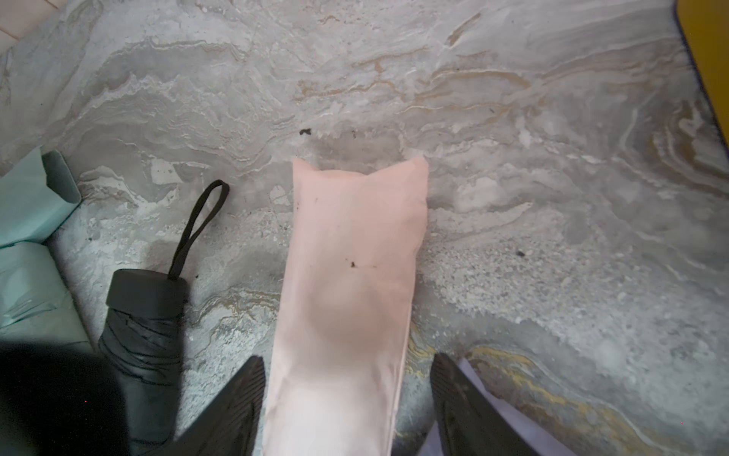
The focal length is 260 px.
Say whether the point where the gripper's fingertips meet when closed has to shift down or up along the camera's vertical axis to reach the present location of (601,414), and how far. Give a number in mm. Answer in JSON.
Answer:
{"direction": "down", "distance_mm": 34}

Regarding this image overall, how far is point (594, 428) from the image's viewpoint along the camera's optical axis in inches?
4.80

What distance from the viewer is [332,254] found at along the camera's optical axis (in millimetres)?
127

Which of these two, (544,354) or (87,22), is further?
(87,22)

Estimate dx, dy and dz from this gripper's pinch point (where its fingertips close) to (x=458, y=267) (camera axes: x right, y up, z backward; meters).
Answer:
(0.061, 0.028, -0.049)

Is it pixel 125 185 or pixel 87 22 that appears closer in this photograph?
pixel 125 185

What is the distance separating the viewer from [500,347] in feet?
0.444

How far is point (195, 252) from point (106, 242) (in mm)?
99

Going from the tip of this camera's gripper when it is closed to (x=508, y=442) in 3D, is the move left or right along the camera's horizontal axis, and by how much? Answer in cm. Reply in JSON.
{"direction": "right", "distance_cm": 3.6}

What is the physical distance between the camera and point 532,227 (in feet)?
0.447

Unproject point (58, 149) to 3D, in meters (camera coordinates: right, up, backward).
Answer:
(-0.291, 0.070, -0.253)

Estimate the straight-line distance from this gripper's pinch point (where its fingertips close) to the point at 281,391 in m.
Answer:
0.049

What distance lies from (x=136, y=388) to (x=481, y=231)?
0.229m

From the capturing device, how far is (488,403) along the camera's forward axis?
7.0 cm

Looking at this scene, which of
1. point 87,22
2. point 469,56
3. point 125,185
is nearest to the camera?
point 469,56

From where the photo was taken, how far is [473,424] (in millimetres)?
66

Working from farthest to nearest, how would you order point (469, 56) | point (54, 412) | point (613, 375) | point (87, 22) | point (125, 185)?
point (87, 22) > point (125, 185) > point (54, 412) > point (469, 56) > point (613, 375)

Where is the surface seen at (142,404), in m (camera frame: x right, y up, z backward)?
(-0.132, -0.106, -0.161)

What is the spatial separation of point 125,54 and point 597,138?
0.369 m

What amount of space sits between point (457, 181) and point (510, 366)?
97 mm

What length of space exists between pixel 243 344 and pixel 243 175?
0.112 metres

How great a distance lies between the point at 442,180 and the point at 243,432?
14.2 cm

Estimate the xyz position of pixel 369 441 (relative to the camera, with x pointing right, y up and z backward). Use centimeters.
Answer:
(0.9, -9.1, -11.5)

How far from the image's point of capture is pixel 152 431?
0.165 m

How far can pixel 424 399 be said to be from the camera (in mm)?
143

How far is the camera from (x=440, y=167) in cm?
15.2

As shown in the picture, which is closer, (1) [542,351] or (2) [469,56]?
(1) [542,351]
